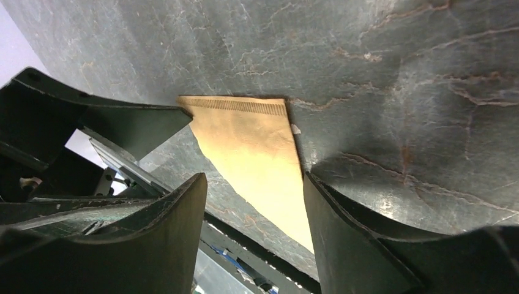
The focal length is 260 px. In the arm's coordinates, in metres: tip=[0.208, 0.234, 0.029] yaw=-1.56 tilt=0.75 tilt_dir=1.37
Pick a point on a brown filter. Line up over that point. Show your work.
Brown filter: pixel (240, 125)
Spot straight below the gripper: (277, 159)
Gap right in the picture ~ -0.029 m
Gap up in the picture ~ 0.012 m
Picture right, in the arm's axes = (cos(yaw), sin(yaw)) = (cos(-1.56), sin(-1.56)) = (0.011, -1.000)
Picture up, in the arm's axes = (-sin(yaw), cos(yaw)) = (1.000, 0.011)
Move = gap right * picture right + gap up * picture up = -0.029 * (0.011, -1.000) + 0.012 * (1.000, 0.011) = (0.012, 0.029) m
New position = tip + move = (0.208, 0.234) + (0.012, 0.029) = (0.220, 0.263) m
Length of the move = sqrt(0.012**2 + 0.029**2) = 0.031 m
Lined up before the move (within 0.02 m)? 0.031 >= 0.02, so no
